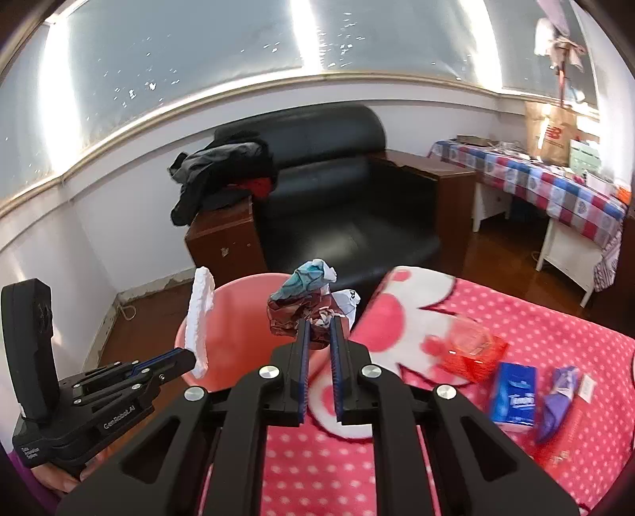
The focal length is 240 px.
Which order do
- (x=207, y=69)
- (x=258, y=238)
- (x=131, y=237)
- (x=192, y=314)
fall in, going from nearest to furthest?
(x=192, y=314), (x=258, y=238), (x=207, y=69), (x=131, y=237)

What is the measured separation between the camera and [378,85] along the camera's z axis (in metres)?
1.065

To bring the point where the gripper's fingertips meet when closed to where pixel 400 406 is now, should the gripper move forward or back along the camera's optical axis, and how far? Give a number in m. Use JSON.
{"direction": "back", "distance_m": 0.069}

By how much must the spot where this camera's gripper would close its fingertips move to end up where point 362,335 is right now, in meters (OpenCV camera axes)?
(0.053, 0.054, 0.159)

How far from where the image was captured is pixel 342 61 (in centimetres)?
96.9

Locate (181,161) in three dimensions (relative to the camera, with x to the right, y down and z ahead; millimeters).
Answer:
(-484, -354, 715)

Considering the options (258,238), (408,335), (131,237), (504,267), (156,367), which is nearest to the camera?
(156,367)

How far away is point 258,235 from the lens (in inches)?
22.82

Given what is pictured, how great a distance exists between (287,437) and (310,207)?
3.025 feet

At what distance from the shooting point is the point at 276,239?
875 millimetres

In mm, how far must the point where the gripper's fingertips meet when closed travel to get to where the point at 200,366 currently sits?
127

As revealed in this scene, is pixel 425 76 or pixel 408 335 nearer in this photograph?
pixel 408 335

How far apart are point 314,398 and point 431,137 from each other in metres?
1.672

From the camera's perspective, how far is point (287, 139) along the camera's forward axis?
968mm

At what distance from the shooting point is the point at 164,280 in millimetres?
1334

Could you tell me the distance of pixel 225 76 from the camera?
870mm

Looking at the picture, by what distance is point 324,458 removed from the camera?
0.176m

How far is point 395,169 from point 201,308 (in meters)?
0.850

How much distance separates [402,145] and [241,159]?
108.5cm

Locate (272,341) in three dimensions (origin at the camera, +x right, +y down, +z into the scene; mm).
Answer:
(-86, 149, 440)

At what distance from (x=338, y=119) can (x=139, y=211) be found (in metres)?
1.163

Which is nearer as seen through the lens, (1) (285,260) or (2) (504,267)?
(1) (285,260)

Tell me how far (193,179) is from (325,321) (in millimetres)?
728

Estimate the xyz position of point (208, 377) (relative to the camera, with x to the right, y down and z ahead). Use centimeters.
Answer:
(-16.5, 17.3, 31.0)

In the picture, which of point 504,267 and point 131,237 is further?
point 131,237

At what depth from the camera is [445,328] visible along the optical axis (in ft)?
0.905

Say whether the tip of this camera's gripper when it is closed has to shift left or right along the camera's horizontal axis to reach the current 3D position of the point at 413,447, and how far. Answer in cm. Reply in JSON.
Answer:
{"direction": "right", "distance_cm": 2.2}
